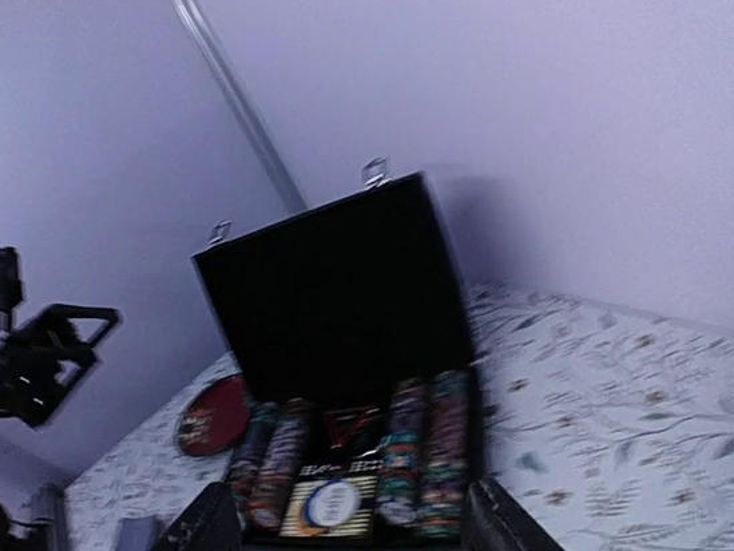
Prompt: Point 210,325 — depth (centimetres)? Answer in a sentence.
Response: By my estimate, point 210,325 is 82.3 cm from the camera.

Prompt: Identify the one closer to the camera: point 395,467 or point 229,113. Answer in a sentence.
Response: Of point 395,467 and point 229,113, the lower depth value goes to point 395,467.

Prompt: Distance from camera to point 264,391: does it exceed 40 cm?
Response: yep

